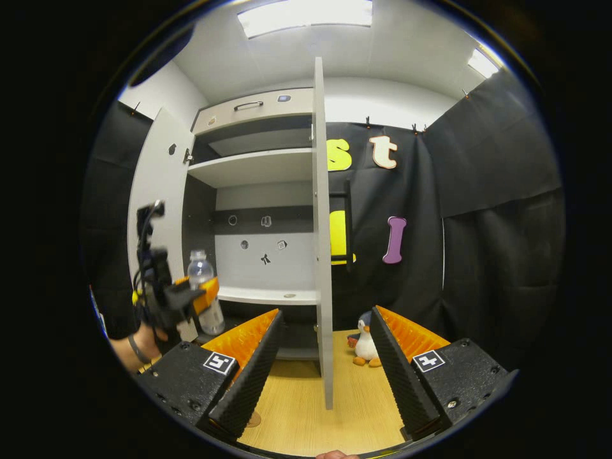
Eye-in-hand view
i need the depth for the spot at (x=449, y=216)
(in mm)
Somewhere near 849 mm.
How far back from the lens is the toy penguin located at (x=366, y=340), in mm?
Its depth is about 504 mm.
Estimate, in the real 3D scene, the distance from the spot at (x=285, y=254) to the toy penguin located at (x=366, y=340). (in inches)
Best guess: 19.6 in.
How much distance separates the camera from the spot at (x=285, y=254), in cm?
Roughly 79.8 cm from the viewpoint.
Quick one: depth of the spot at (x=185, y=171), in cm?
Approximately 56.6 cm.
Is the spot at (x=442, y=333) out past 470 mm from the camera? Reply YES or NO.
YES
